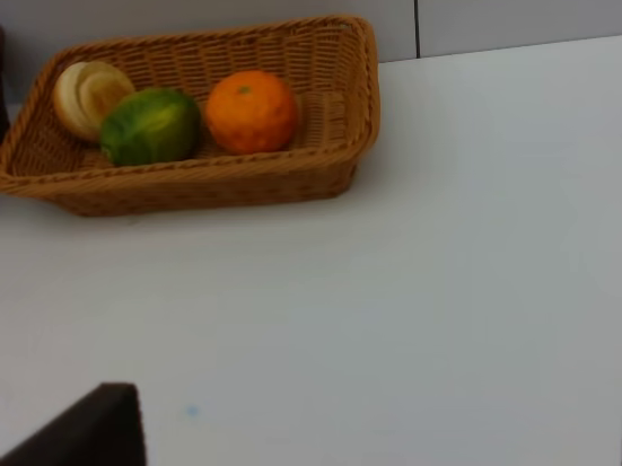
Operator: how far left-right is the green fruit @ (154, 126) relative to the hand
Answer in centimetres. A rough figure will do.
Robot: left: 16
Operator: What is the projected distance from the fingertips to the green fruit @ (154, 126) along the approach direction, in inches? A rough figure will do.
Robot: 16
